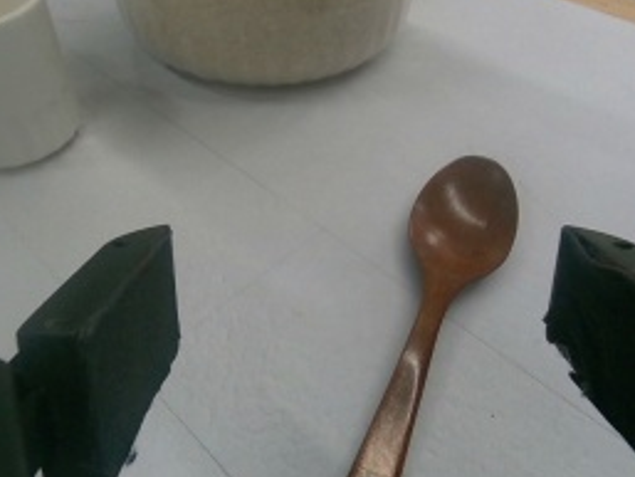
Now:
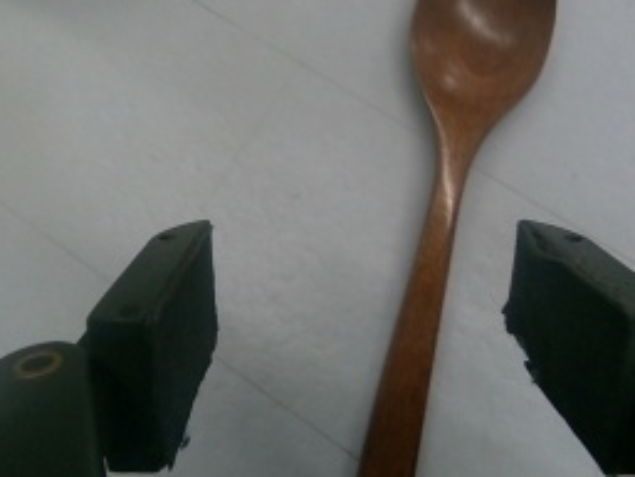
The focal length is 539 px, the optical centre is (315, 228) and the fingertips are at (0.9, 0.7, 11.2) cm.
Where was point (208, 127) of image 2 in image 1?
[241, 254]
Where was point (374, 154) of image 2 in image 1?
[370, 294]
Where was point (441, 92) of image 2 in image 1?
[428, 248]
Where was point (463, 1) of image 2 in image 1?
[450, 191]
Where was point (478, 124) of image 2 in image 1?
[457, 279]
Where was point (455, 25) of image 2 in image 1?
[443, 206]
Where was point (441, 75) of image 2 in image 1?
[428, 234]
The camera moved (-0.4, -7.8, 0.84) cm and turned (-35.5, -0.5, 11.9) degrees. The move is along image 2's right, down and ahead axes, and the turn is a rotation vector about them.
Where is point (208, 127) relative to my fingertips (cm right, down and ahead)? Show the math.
Match in image 1: (241, 254)
Lens distortion: small
Without the rotation = (241, 254) rotated by (35.5, 0.5, -11.9) degrees = (202, -96)
Parallax in y = -96 - 127 = -223 px
Pixels from centre = -96 - 228 = -324 px
Depth = (focal length · move down - pixels from centre · move ahead) / parallax = (539 · (-7.8) - (-324) · 0.84) / (-223) = (-4204.2 - (-272.16)) / (-223) = -3932.04 / (-223) = 17.6 cm
Right of the camera = (x - centre x) · depth / focal length = (208 - 315) · 17.6 / 539 = -3.5 cm
Down from the camera = (y - centre y) · depth / focal length = (127 - 228) · 17.6 / 539 = -3.3 cm
From the fingertips = (right, down, depth) - fingertips = (-3.5, -3.3, 17.6) - (0.9, 0.7, 11.2) = (-4.4, -4.0, 6.4) cm
Between the fingers? no
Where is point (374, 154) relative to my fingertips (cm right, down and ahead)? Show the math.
Match in image 1: (370, 294)
Lens distortion: small
Without the rotation = (370, 294) rotated by (35.5, 0.5, -11.9) degrees = (358, -79)
Parallax in y = -79 - 154 = -233 px
Pixels from centre = -79 - 228 = -307 px
Depth = (focal length · move down - pixels from centre · move ahead) / parallax = (539 · (-7.8) - (-307) · 0.84) / (-233) = (-4204.2 - (-257.88)) / (-233) = -3946.32 / (-233) = 16.9 cm
Right of the camera = (x - centre x) · depth / focal length = (374 - 315) · 16.9 / 539 = 1.8 cm
Down from the camera = (y - centre y) · depth / focal length = (154 - 228) · 16.9 / 539 = -2.3 cm
From the fingertips = (right, down, depth) - fingertips = (1.8, -2.3, 16.9) - (0.9, 0.7, 11.2) = (0.9, -3.0, 5.7) cm
Between the fingers? no
